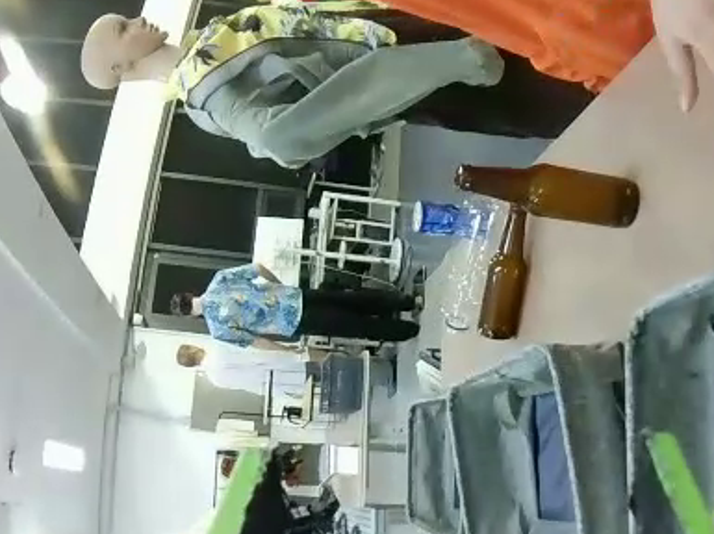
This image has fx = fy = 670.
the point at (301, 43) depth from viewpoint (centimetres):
129.3
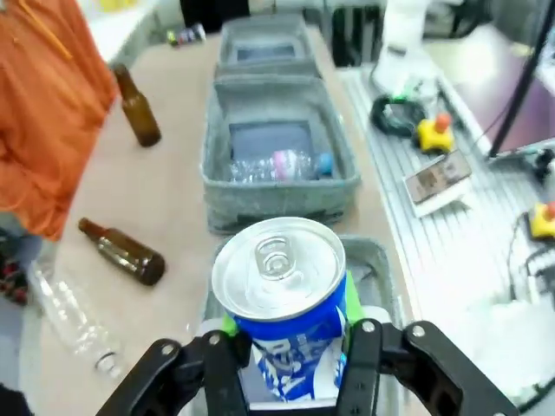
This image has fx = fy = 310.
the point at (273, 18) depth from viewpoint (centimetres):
79.1
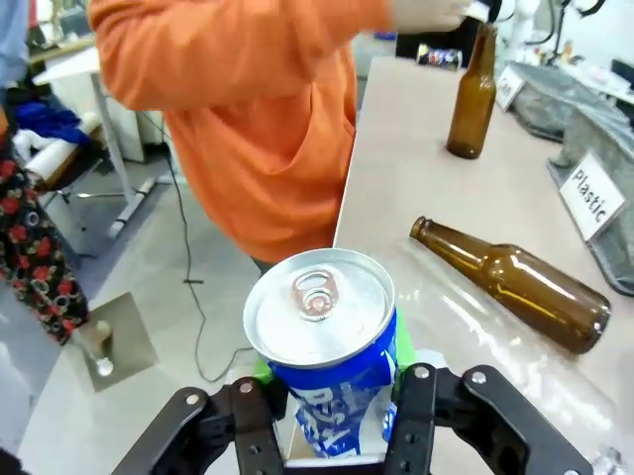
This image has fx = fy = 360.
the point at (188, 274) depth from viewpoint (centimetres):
146.5
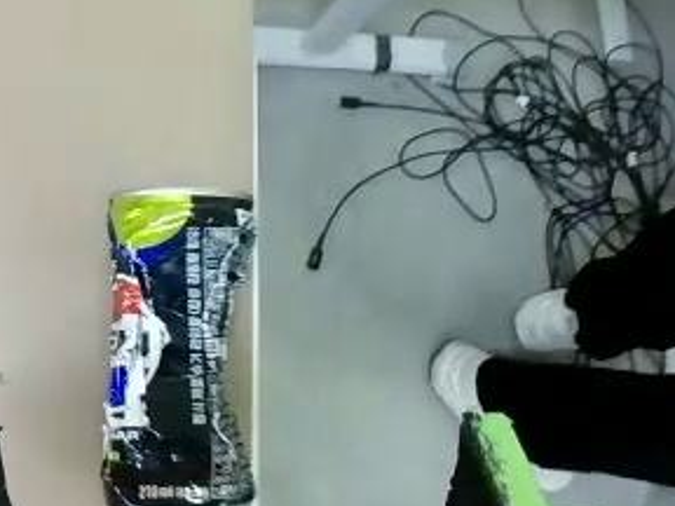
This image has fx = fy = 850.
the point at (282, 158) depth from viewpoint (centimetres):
122.5
